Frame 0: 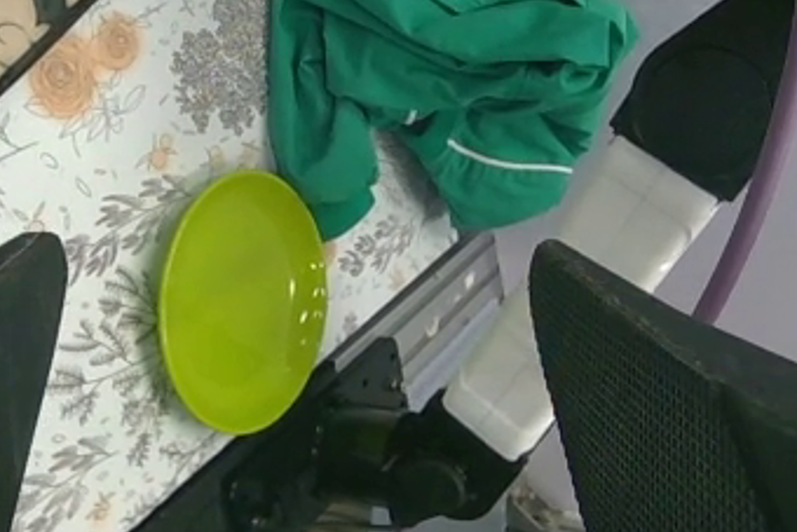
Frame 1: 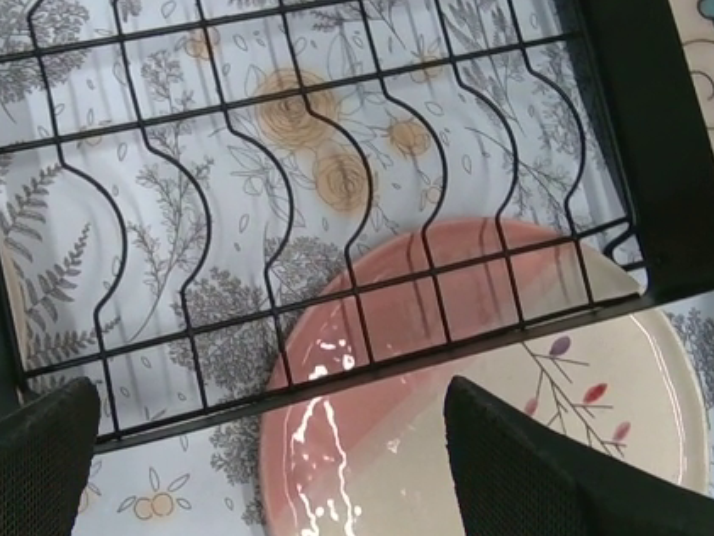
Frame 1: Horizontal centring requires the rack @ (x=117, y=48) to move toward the right.
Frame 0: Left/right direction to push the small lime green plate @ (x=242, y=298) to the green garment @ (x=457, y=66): right.
